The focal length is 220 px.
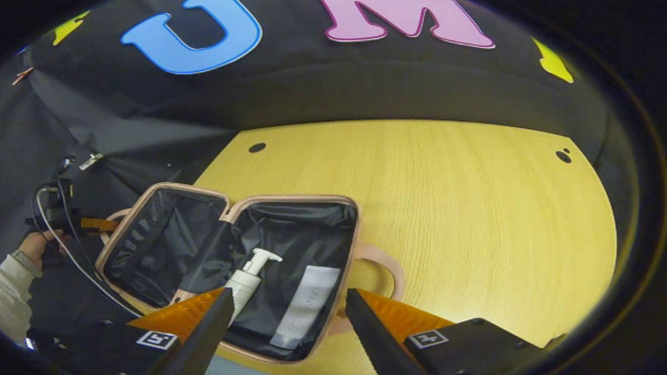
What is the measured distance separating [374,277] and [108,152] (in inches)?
31.05

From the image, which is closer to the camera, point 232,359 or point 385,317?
point 385,317

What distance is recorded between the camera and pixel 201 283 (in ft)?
0.826

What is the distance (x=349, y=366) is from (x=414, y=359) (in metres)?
0.260

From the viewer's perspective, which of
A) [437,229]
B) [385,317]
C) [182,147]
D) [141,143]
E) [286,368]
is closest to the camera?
[385,317]

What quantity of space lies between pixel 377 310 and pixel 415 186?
0.374 meters

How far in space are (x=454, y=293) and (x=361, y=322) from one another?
0.903ft

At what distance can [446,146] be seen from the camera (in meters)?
0.511

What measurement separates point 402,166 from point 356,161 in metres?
0.109

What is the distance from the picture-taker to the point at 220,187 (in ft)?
1.760

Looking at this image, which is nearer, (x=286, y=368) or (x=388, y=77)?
(x=286, y=368)

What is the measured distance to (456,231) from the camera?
1.172ft

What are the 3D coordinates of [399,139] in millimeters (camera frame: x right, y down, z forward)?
(178, -147, 552)

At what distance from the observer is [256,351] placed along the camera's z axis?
194 millimetres

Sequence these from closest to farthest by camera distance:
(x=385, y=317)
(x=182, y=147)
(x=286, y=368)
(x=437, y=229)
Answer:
(x=385, y=317)
(x=286, y=368)
(x=437, y=229)
(x=182, y=147)

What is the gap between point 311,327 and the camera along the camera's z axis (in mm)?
233

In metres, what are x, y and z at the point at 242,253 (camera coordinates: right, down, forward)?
(-0.149, 0.122, 0.331)

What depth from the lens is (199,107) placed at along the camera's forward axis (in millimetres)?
512

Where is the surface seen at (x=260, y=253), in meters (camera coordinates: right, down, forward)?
(-0.112, 0.115, 0.320)

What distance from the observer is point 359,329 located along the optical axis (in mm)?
108

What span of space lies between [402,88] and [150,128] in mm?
703

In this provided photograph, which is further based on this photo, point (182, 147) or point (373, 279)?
point (182, 147)

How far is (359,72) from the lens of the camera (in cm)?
47.5
